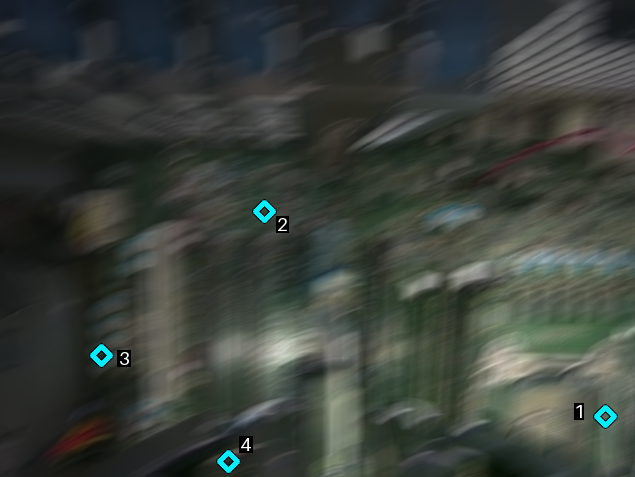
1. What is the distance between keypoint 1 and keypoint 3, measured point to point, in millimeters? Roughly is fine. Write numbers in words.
two hundred sixty-one millimetres
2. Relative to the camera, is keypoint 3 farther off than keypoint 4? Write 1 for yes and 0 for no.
1
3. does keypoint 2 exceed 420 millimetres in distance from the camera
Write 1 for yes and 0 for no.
0
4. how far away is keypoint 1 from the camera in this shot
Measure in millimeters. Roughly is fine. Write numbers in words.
two hundred twenty-four millimetres
